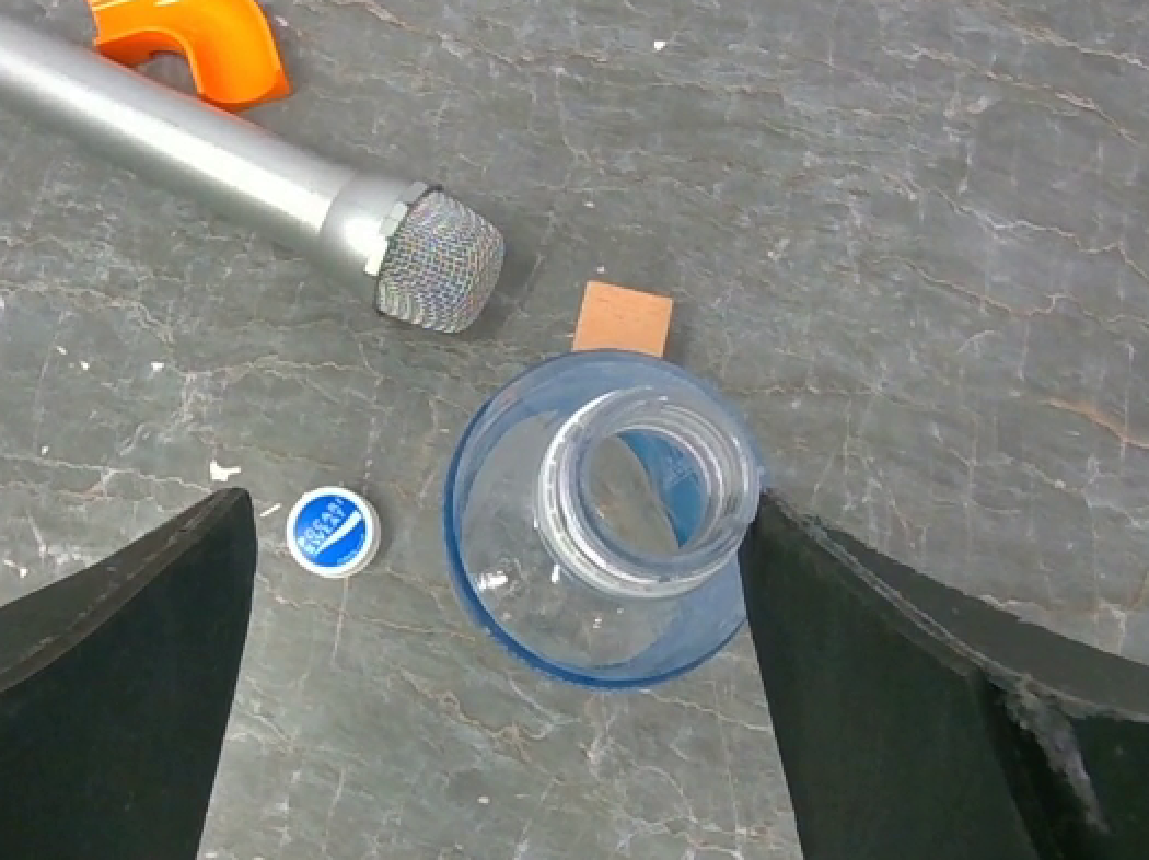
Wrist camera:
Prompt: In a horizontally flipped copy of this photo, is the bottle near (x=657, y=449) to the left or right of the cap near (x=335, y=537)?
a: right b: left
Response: b

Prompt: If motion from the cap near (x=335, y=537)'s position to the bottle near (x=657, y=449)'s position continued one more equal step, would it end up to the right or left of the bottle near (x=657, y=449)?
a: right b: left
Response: a

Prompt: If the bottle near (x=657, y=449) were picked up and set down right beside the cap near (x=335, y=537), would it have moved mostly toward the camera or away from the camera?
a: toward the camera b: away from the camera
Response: b

